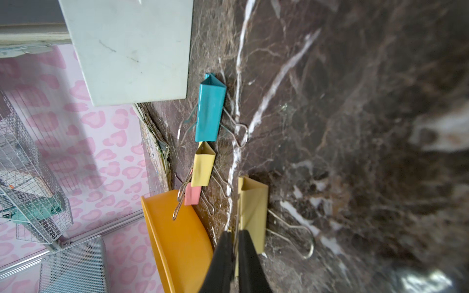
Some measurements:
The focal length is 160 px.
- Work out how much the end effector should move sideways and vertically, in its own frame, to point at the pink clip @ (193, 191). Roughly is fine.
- left by 5 cm, down by 6 cm
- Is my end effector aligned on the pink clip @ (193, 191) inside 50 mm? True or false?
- false
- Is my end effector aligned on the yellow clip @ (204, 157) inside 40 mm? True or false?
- true
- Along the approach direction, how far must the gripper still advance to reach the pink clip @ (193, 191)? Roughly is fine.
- 11 cm
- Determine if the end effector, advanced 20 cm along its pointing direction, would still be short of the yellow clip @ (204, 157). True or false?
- false
